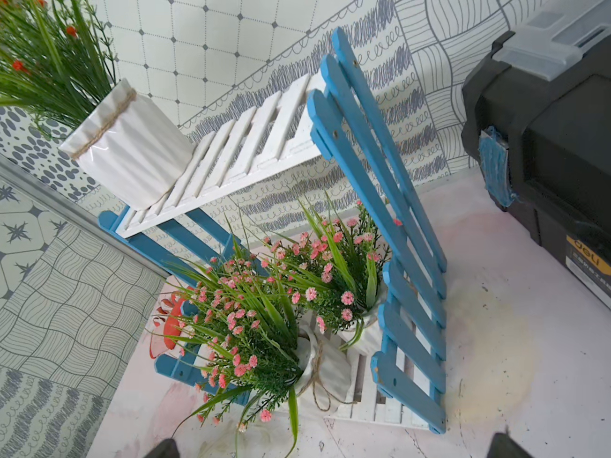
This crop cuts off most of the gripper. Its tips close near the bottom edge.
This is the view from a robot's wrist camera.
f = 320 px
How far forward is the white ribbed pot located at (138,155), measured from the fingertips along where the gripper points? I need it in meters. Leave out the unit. 0.234
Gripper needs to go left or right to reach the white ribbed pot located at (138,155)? left
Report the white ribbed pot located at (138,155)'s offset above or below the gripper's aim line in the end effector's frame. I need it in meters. up by 0.052
